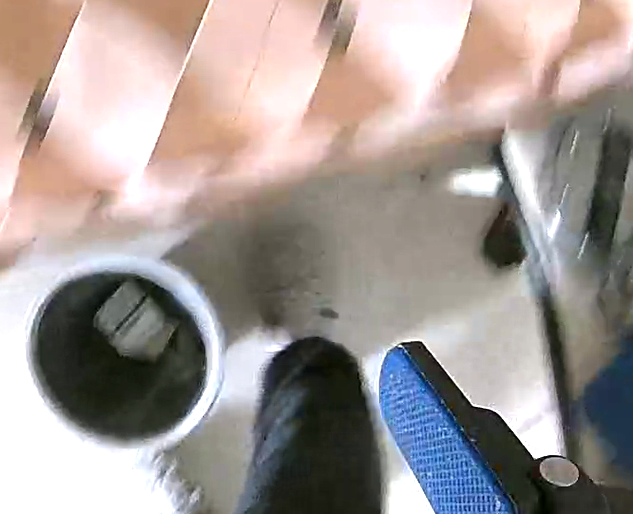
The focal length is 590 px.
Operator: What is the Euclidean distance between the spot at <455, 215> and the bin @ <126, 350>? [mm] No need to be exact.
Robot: 574 millimetres.
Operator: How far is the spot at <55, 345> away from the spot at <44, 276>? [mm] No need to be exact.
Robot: 290 millimetres.
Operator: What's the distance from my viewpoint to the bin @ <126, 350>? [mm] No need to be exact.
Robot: 774 millimetres.
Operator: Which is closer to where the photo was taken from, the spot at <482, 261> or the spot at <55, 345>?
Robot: The spot at <55, 345>.
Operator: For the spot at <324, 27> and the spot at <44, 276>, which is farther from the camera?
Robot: The spot at <44, 276>.
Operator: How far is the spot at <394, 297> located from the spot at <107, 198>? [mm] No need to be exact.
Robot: 793 millimetres.
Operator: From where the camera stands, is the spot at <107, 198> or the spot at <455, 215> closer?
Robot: The spot at <107, 198>.
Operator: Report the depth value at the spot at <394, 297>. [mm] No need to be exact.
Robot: 985 millimetres.
